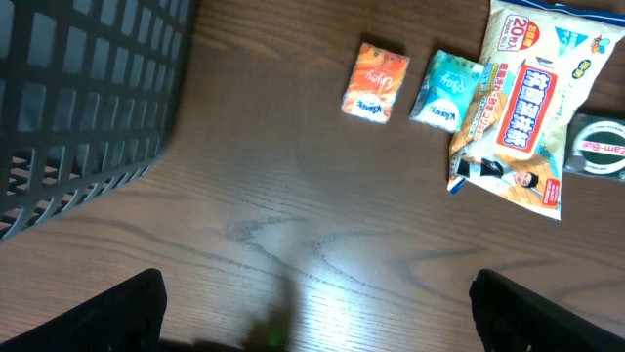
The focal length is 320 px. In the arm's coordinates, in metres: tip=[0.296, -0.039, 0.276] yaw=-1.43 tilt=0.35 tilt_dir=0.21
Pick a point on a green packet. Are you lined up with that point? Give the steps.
Green packet: pixel (596, 141)
Where the gripper would land: (320, 179)
Gap right in the picture ~ 0.295 m
Gap up in the picture ~ 0.050 m
Picture right, in the arm's axes = (cos(yaw), sin(yaw)) = (cos(-1.43), sin(-1.43)) = (0.140, -0.990)
Picture up, in the arm's axes = (-sin(yaw), cos(yaw)) = (0.990, 0.140)
Move = gap right * picture right + gap up * picture up = 0.295 * (0.140, -0.990) + 0.050 * (0.990, 0.140) = (0.091, -0.285) m
Goal = tip + move = (0.296, -0.039) + (0.091, -0.285) = (0.387, -0.324) m
Distance to move = sqrt(0.091**2 + (-0.285)**2) = 0.299 m
Lined up (within 0.02 m)? 0.299 >= 0.02, so no
